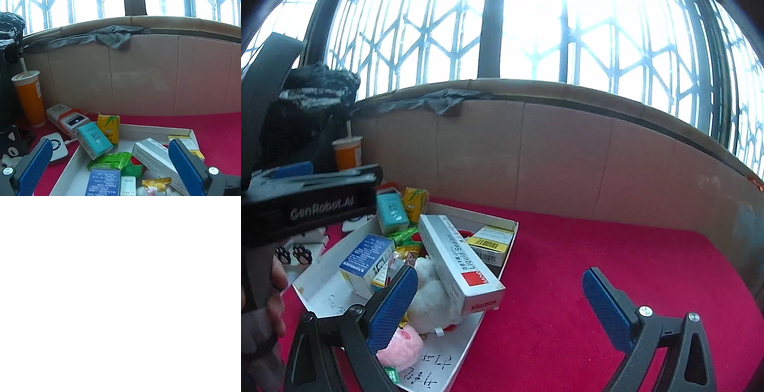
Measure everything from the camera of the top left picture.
range to pixel (202,138)	13.2 inches
point-to-point distance pixel (104,126)–pixel (225,63)	15.7 inches
lens-to-pixel (85,182) distance	9.6 inches
